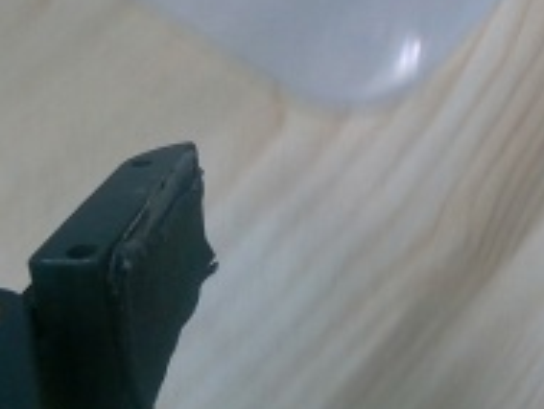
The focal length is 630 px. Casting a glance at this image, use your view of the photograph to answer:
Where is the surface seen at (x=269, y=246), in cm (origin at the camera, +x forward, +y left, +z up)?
(16.2, 0.0, -1.1)

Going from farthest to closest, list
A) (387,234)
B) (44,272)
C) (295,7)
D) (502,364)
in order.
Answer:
(295,7) → (387,234) → (502,364) → (44,272)

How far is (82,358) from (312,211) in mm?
95

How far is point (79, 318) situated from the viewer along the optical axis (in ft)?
0.25

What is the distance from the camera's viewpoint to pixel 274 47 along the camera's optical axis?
0.19m

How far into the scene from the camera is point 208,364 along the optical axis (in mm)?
150

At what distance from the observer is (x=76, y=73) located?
203 mm

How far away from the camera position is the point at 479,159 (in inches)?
6.42

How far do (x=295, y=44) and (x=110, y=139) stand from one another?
0.203ft

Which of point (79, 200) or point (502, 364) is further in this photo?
point (79, 200)

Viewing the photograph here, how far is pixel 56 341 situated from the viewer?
77 millimetres

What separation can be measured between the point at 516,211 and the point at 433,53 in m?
0.06

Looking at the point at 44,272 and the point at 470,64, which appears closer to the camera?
the point at 44,272

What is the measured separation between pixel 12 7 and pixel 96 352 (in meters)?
0.18

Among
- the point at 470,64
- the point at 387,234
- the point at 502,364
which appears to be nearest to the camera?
the point at 502,364

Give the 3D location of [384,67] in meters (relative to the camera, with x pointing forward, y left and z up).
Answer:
(0.183, -0.034, 0.041)

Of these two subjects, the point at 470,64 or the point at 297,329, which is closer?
the point at 297,329

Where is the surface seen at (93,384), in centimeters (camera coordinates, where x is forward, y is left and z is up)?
(7.9, 2.1, -2.2)

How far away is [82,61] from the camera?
8.06 inches

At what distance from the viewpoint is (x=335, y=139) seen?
0.571 feet

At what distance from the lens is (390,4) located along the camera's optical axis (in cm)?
19.5

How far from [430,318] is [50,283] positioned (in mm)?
96

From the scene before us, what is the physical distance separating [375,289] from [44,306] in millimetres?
91
